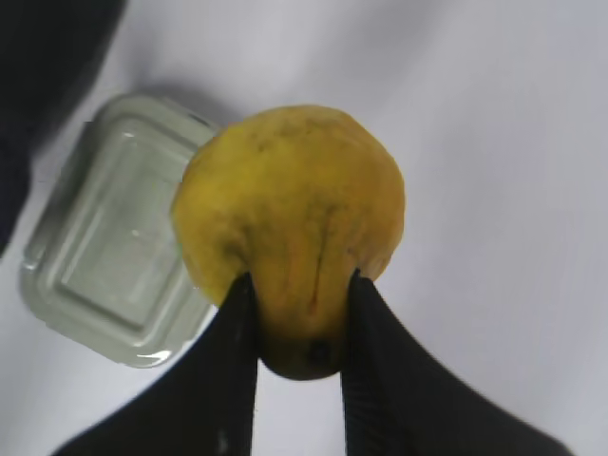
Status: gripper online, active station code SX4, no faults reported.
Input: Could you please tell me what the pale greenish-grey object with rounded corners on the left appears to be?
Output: A plastic container or lid
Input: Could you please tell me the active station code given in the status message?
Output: SX4
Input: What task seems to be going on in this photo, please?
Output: Picking up or moving a yellow object
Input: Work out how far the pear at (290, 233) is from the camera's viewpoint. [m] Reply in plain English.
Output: Relative to the camera, the pear at (290, 233) sits at a depth of 0.110 m.
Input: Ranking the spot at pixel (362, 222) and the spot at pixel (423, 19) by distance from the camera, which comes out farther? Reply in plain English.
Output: Comparing the spot at pixel (423, 19) and the spot at pixel (362, 222), the more distant object is the spot at pixel (423, 19).
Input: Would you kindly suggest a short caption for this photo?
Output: Gripper holding a yellow object over a pale surface
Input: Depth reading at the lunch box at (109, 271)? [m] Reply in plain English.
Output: Looking through the camera, the lunch box at (109, 271) is about 0.264 m away.
